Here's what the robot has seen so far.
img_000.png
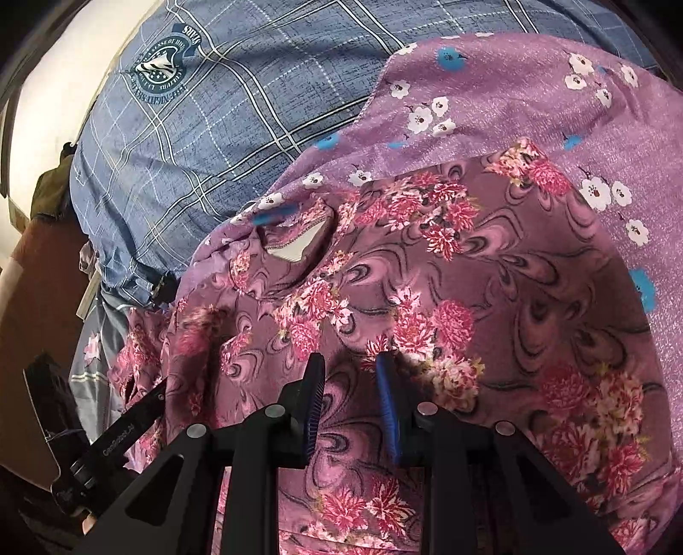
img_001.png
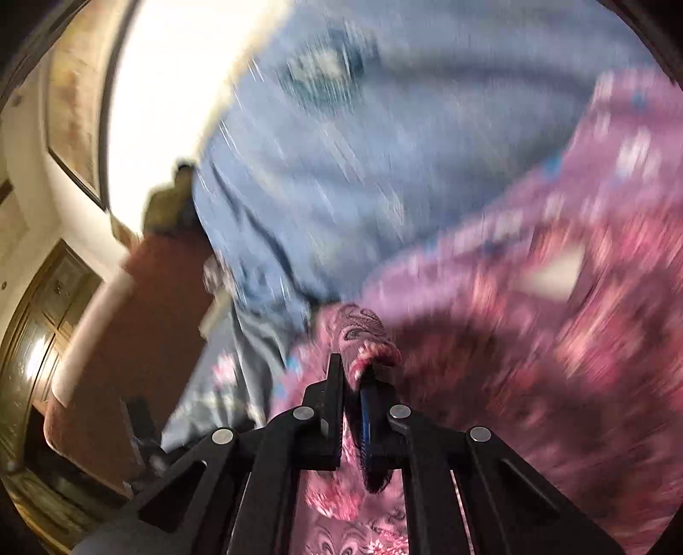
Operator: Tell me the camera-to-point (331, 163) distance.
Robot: 12.7 inches
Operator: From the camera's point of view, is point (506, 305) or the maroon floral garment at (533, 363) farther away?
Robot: point (506, 305)
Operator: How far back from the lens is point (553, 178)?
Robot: 6.8 inches
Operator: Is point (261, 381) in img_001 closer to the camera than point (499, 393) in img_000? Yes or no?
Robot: no
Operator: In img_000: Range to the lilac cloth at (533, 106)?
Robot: 4.7 inches
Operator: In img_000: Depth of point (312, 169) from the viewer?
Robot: 9.4 inches
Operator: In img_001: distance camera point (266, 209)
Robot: 16.7 inches
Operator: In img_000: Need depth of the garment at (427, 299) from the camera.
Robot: 5.0 inches
